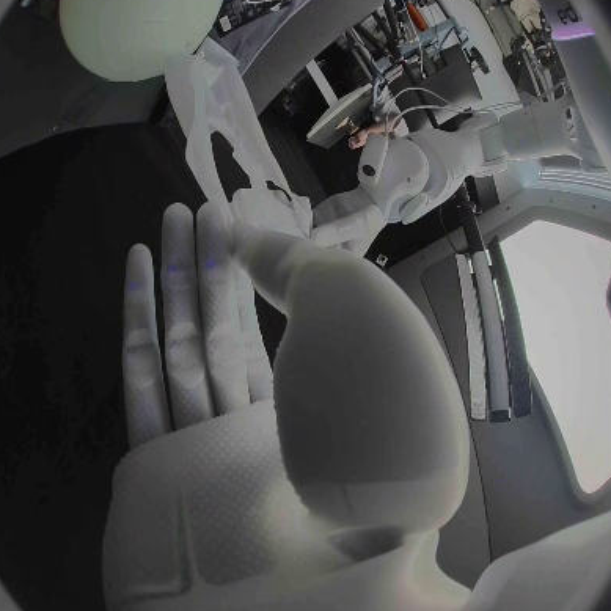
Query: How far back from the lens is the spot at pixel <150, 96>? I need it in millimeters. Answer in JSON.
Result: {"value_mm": 247}
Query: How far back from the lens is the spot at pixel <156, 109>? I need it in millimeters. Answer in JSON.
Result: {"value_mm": 279}
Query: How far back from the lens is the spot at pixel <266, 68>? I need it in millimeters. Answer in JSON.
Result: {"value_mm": 431}
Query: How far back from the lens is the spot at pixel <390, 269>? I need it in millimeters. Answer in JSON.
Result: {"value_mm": 2678}
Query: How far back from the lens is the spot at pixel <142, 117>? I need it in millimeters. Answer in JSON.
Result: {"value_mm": 271}
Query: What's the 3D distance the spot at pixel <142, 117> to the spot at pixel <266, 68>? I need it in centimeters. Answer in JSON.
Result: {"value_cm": 35.0}
